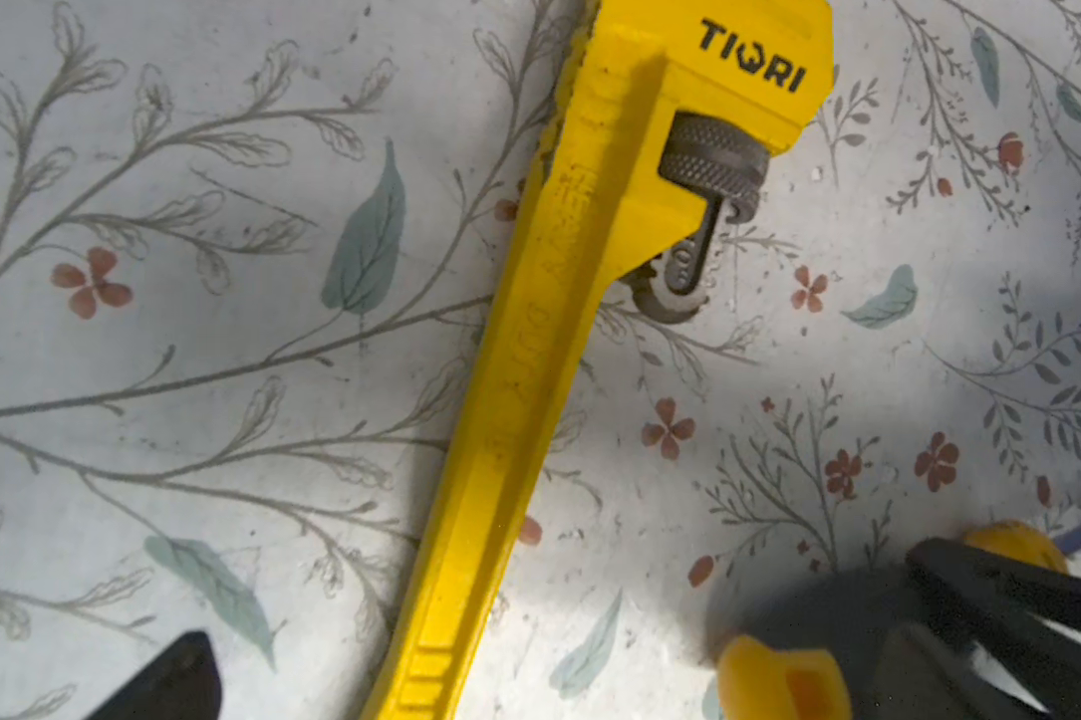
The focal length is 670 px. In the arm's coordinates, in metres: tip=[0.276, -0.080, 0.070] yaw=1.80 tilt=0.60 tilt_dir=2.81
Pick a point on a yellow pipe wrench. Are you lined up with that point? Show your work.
Yellow pipe wrench: pixel (696, 79)
Where the gripper would land if it went straight down: (460, 550)
Offset right in the image ≈ 0.052 m
Offset up in the image ≈ 0.095 m
Image right, in the arm's axes = (cos(yaw), sin(yaw)) = (cos(1.80), sin(1.80)) = (-0.227, 0.974)
Image up, in the arm's axes = (-sin(yaw), cos(yaw)) = (-0.974, -0.227)
Move = offset right · image right + offset up · image up = 0.052 · (-0.227, 0.974) + 0.095 · (-0.974, -0.227) = (-0.104, 0.029) m
New position = tip + move = (0.276, -0.080) + (-0.104, 0.029) = (0.172, -0.051) m
Length of the move = √((-0.104)² + 0.029²) = 0.108 m
Lined up (within 0.02 m)? 0.108 ≥ 0.02, so no
